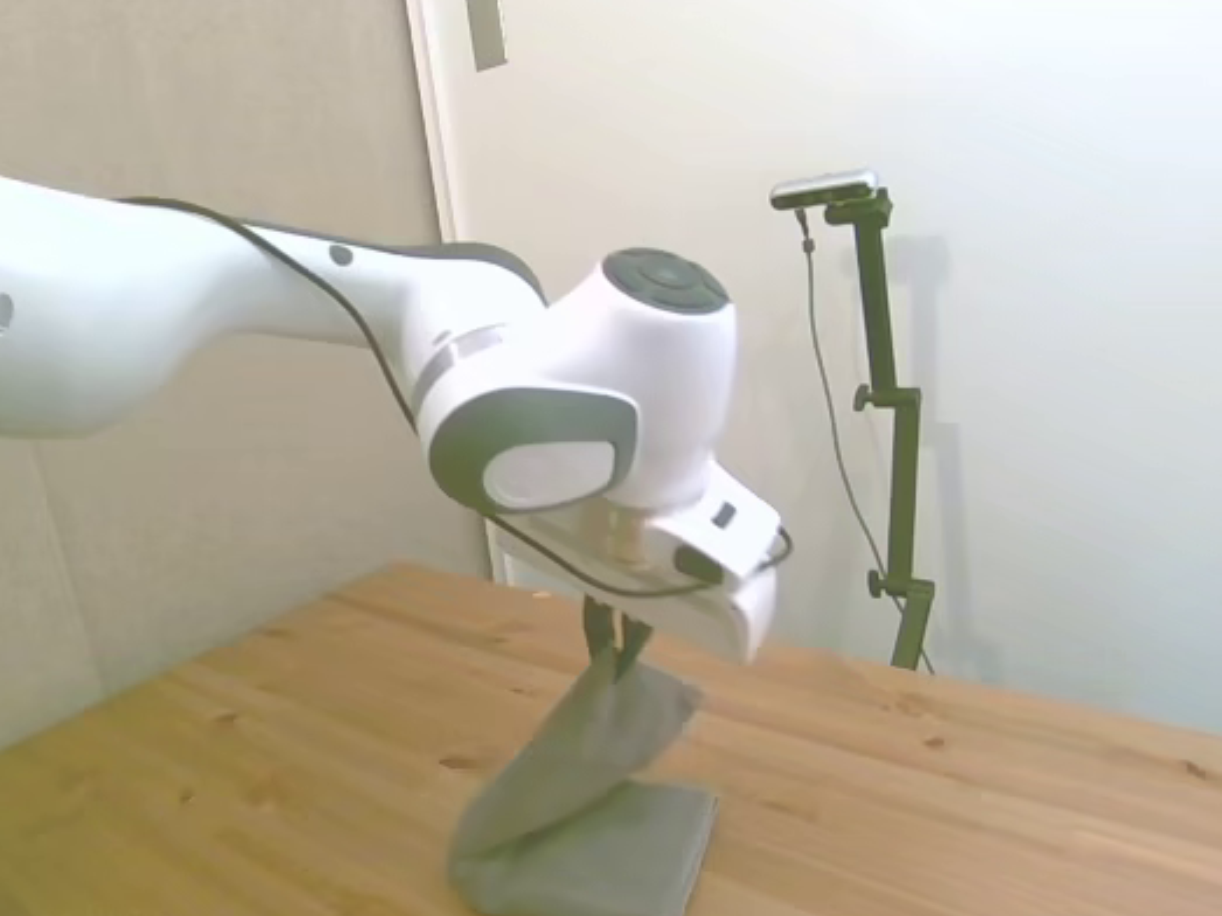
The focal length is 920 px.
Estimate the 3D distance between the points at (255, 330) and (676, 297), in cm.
23.1
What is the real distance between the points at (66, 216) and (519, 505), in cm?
24.6
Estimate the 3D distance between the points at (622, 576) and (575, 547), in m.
0.037
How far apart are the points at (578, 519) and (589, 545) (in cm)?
4.8
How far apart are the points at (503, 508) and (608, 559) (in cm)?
14.9
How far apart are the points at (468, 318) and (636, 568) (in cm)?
20.8
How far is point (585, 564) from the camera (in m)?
0.625
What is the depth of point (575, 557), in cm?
62.6
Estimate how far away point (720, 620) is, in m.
0.581
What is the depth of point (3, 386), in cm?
35.9
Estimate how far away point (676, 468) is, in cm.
51.7
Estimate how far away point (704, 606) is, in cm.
58.2
